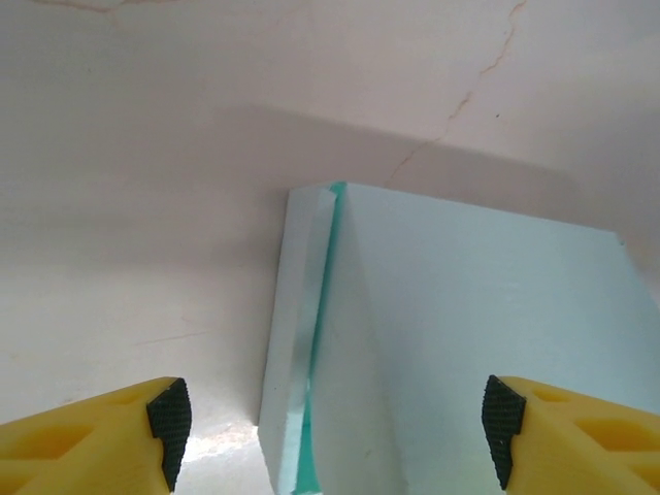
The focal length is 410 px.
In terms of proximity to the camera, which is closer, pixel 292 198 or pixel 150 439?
pixel 150 439

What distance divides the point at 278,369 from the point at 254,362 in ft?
0.063

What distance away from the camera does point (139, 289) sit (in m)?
0.144

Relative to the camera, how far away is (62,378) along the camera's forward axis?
0.451 ft

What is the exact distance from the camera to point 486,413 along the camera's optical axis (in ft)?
0.307

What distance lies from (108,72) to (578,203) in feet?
0.790

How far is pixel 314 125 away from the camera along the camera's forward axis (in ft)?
0.538

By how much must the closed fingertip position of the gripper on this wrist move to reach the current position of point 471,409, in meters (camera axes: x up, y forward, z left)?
(-0.012, 0.022, -0.039)

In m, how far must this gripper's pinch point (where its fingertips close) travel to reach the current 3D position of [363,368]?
0.023

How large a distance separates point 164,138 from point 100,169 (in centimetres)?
2.3

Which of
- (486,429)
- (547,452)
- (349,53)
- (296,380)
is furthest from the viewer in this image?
(349,53)

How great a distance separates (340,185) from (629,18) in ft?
0.747

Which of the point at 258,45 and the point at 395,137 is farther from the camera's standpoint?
the point at 395,137

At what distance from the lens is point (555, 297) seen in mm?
156

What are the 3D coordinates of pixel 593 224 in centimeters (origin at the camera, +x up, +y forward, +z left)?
(1.4, 24.0, -15.7)

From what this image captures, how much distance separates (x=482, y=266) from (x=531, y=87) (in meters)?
0.122

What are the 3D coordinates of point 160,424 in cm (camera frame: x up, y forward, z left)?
(-3.6, 8.1, 3.4)

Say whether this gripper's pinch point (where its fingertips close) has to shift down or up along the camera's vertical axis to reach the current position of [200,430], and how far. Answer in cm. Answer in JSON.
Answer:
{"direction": "down", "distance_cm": 3.8}

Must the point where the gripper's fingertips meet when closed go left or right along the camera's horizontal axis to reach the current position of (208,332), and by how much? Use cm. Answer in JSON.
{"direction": "left", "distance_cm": 4.8}

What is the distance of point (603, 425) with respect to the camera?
0.071m

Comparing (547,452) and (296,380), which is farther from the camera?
(296,380)

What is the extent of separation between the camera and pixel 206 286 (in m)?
0.154

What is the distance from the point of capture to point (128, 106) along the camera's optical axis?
0.137 meters

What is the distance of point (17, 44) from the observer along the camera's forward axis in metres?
0.123

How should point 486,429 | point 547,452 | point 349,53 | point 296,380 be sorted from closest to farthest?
point 547,452, point 486,429, point 296,380, point 349,53

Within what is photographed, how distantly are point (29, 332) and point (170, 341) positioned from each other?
0.044m

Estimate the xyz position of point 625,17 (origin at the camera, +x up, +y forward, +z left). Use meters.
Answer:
(0.132, 0.232, -0.170)
